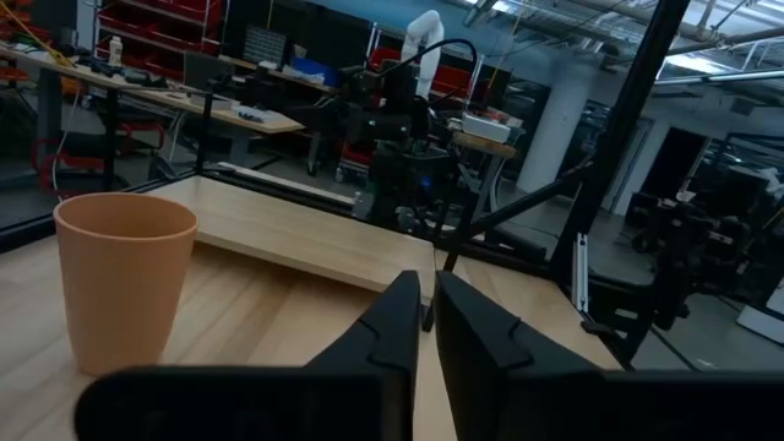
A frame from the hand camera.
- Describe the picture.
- A dark gripper points across a wooden tabletop with an orange cup on the left, in a workshop with robot arms, desks and red bins in the background.
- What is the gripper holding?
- Nothing visible
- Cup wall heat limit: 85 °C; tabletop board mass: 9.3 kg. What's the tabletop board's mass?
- 9.3 kg
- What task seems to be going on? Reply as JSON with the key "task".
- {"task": "unclear; possibly a robot tabletop task involving a cup"}
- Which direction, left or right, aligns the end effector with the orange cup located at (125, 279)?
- Left.
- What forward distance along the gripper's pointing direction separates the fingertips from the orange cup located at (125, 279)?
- 0.14 metres.
